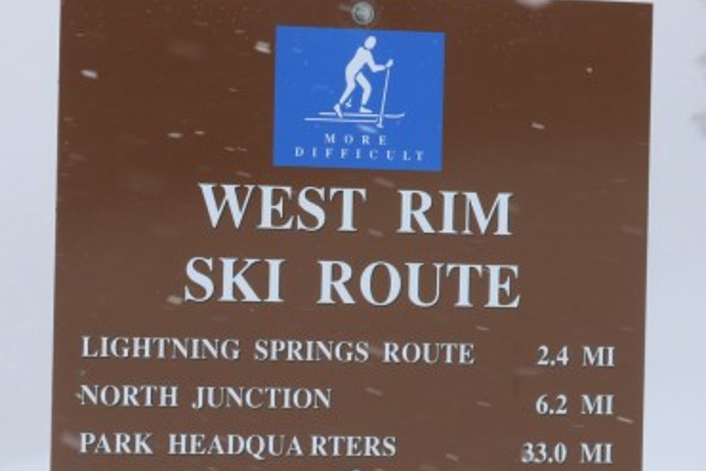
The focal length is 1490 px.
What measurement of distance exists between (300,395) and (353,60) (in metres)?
0.98

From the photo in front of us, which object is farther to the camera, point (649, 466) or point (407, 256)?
point (649, 466)

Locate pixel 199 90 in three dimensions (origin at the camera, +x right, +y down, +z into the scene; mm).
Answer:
(-440, -415, 4267)

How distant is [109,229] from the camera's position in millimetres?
4217

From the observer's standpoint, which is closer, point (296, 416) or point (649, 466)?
point (296, 416)

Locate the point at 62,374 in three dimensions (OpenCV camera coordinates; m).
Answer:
(-0.82, 0.39, 4.15)

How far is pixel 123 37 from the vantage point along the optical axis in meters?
4.26

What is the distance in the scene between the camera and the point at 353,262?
169 inches

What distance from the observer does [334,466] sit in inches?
167

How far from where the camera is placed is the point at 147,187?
4.23 metres

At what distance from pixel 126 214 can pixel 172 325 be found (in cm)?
34

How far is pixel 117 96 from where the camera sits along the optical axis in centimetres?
425

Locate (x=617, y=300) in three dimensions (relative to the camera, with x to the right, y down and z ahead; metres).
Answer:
(0.77, 0.19, 4.41)

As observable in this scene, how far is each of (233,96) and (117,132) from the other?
35 cm

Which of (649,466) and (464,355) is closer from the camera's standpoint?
(464,355)

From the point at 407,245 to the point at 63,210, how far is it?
0.99m

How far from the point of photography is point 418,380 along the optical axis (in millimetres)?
4301

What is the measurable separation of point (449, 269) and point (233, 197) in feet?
2.15

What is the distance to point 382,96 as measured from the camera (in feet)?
14.2

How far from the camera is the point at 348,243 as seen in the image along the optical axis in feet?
14.1

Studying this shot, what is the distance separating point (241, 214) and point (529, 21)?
1012mm
